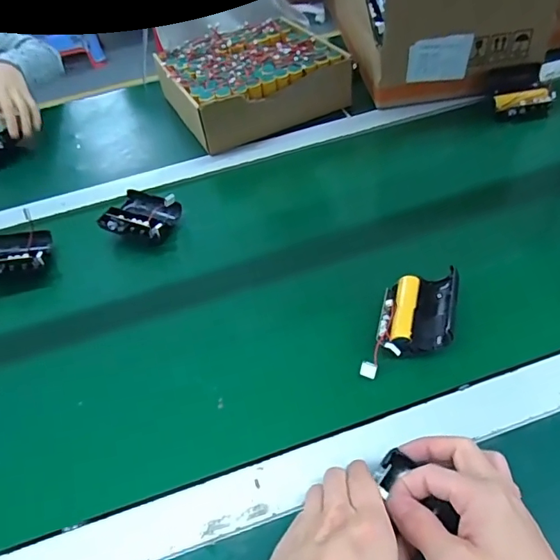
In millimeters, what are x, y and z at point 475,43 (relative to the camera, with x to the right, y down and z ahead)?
(268, -325, 646)

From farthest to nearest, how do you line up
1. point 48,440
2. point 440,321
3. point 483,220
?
point 483,220
point 48,440
point 440,321

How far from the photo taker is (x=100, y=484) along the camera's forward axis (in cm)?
79.3

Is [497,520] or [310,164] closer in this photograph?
[497,520]

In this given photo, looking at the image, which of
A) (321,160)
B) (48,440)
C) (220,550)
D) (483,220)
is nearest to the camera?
(220,550)

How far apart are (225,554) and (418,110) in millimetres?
618

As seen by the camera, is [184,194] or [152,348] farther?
[152,348]

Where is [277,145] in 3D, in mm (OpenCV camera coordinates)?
(-3, -193, 672)

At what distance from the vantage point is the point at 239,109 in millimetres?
644

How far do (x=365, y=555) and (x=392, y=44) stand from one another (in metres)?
0.621

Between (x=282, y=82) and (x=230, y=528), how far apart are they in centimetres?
55.6

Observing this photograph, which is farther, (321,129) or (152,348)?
(152,348)

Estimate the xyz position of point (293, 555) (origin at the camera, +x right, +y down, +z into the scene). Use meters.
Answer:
(0.008, 0.152, 0.259)

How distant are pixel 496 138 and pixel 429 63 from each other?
15.1 centimetres

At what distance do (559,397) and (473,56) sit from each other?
1.639 ft

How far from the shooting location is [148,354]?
0.846 meters

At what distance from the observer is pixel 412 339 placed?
15.77 inches

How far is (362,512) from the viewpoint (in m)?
0.278

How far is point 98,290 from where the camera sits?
2.122 ft

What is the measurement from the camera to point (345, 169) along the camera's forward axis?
871mm

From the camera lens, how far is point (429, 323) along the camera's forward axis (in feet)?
1.335

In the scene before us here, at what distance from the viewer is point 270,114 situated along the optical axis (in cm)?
67.1

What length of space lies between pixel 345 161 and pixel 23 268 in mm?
566
